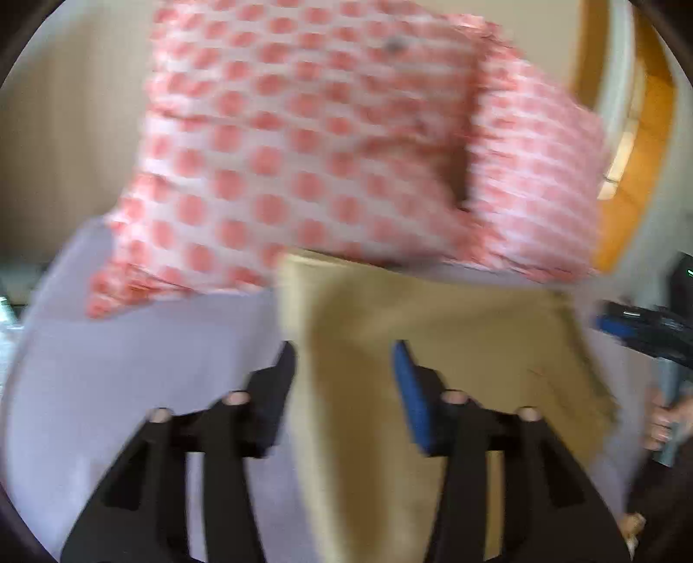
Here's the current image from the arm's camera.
the pale yellow pants at column 433, row 347 camera range:
232mm
point column 191, row 276 camera range:
228mm
the lavender bed sheet at column 152, row 368 camera range:
170mm
point column 556, row 287 camera range:
366mm
point column 361, row 113 camera range:
253mm
point column 526, row 257 camera range:
367mm
point column 229, row 76 distance from viewpoint:
197mm
